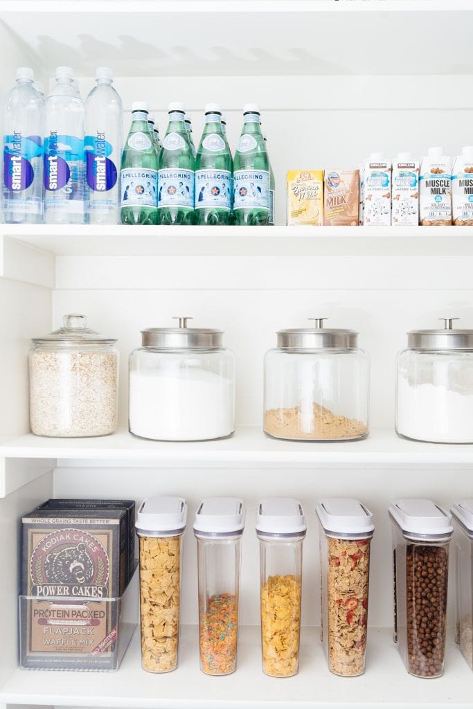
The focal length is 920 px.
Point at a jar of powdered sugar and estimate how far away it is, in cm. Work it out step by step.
Location: (181, 384)
Endpoints: (180, 318), (184, 440)
Span in pixels = √((184 − 180)² + (440 − 318)²) = 122 px
Actual span ≈ 24.0 cm
Distance from the camera = focal length × actual span ÷ span in pixels = 920 × 24.0 ÷ 122 = 181.0 cm
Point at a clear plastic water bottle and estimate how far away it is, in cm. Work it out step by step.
Location: (104, 150)
Endpoints: (102, 223), (104, 66)
Span in pixels = √((104 − 102)² + (223 − 66)²) = 157 px
Actual span ≈ 30.7 cm
Distance from the camera = focal length × actual span ÷ span in pixels = 920 × 30.7 ÷ 157 = 179.9 cm
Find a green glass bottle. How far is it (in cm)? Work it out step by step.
Location: (139, 172)
Endpoints: (139, 101), (139, 223)
Span in pixels = 223 − 101 = 122 px
Actual span ≈ 23.8 cm
Distance from the camera = focal length × actual span ÷ span in pixels = 920 × 23.8 ÷ 122 = 179.5 cm
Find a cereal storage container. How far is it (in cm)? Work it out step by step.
Location: (280, 583)
Endpoints: (280, 498), (280, 676)
Span in pixels = 676 − 498 = 178 px
Actual span ≈ 35.1 cm
Distance from the camera = focal length × actual span ÷ span in pixels = 920 × 35.1 ÷ 178 = 181.4 cm
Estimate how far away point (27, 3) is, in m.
1.75
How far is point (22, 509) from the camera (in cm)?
186.4
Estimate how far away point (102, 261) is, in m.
2.04
